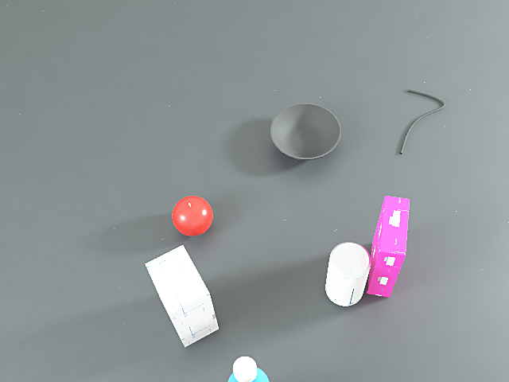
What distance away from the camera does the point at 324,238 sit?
112.9 centimetres

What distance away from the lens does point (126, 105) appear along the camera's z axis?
132.0 cm

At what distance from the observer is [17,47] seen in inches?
56.25

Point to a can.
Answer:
(347, 273)

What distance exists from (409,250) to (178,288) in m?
0.443

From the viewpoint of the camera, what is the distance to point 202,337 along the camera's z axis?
1036mm

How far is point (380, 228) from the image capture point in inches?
38.32

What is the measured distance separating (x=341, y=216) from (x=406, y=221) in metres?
0.212

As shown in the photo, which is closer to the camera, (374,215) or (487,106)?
(374,215)

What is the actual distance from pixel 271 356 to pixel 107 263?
34.7 centimetres

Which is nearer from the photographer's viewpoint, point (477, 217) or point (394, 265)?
point (394, 265)

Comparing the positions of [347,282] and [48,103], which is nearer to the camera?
[347,282]

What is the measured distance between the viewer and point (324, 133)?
1.247 metres

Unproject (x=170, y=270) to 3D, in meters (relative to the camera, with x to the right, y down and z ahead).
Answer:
(-0.129, 0.121, 0.933)

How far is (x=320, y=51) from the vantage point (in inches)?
54.44

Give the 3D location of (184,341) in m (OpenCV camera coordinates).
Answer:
(-0.116, 0.250, 1.010)

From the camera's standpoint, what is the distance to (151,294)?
42.66 inches

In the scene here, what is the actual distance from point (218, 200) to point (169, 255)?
10.13 inches
